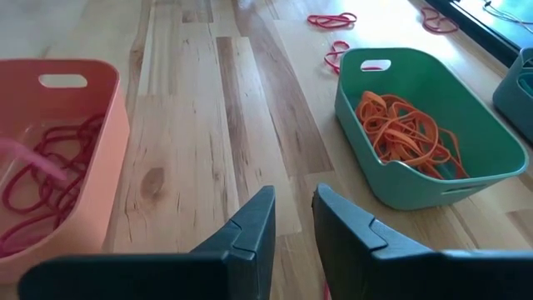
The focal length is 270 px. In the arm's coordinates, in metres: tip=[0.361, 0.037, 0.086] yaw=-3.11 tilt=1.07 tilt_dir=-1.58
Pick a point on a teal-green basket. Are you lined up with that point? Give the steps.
Teal-green basket: pixel (420, 134)
Spot straight below the gripper: (276, 270)
Gap right in the image ≈ 0.126 m
Gap up in the image ≈ 0.108 m
Image right, in the arm's axes = (cos(yaw), sin(yaw)) = (cos(-3.11), sin(-3.11)) = (-1.000, -0.032)
Image up, in the arm's axes = (-sin(yaw), cos(yaw)) = (0.032, -1.000)
Move = gap right × image right + gap up × image up = 0.126 × (-1.000, -0.032) + 0.108 × (0.032, -1.000) = (-0.123, -0.112) m
Goal = tip + move = (0.361, 0.037) + (-0.123, -0.112) = (0.238, -0.075) m
Distance to move = √((-0.123)² + (-0.112)²) = 0.166 m
Lined up (within 0.02 m)? 0.166 ≥ 0.02, so no
